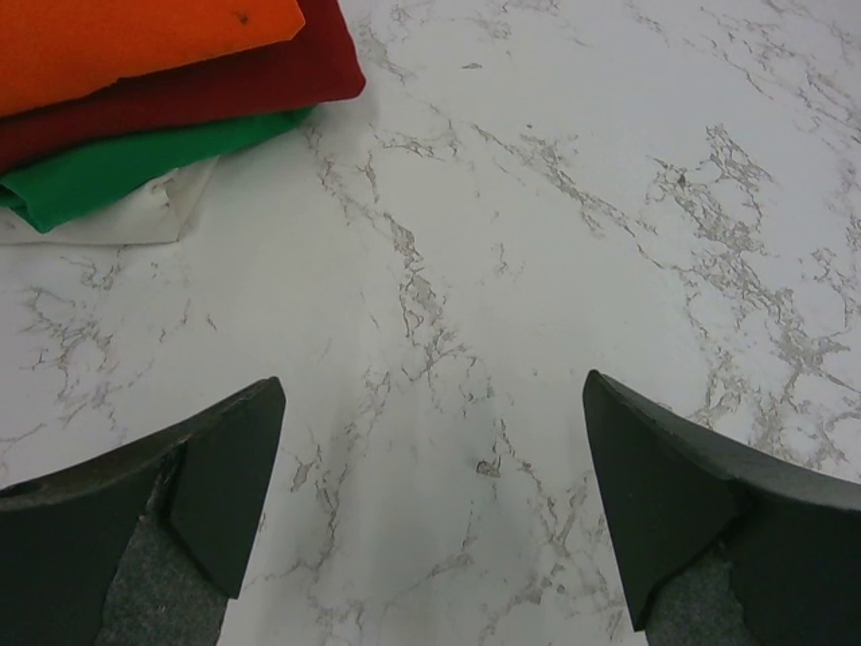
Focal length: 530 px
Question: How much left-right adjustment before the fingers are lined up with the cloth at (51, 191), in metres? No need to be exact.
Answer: Left 0.15 metres.

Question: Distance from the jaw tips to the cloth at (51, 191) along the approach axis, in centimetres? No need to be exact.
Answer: About 9 centimetres.

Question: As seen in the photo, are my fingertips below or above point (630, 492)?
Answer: Above.

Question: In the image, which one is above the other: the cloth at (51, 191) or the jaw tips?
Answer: The cloth at (51, 191).

